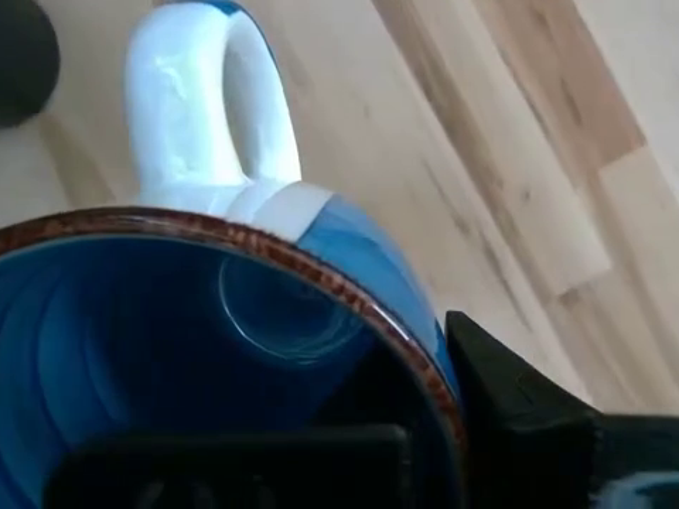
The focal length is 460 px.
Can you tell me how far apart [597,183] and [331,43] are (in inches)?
6.30

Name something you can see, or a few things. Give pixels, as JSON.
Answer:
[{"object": "blue mug", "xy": [208, 325]}]

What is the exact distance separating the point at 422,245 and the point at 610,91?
0.126m

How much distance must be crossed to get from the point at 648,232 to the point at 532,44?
0.116 m

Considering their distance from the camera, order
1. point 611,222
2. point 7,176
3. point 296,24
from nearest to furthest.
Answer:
1. point 611,222
2. point 296,24
3. point 7,176

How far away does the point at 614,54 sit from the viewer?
221mm

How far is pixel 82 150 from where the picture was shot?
0.283 metres

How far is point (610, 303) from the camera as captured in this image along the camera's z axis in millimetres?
235

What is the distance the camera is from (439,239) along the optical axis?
249mm

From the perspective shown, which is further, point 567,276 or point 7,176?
point 7,176

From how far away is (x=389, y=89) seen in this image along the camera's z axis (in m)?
0.245

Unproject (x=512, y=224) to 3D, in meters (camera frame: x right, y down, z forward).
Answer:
(0.094, -0.016, 0.241)

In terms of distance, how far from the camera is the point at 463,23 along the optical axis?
234 millimetres

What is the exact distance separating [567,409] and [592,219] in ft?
0.669

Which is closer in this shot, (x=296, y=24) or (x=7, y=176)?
(x=296, y=24)

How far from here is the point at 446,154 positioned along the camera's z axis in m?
0.244

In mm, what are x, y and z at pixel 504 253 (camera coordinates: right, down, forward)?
(90, 0, 243)

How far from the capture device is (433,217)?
24.9cm
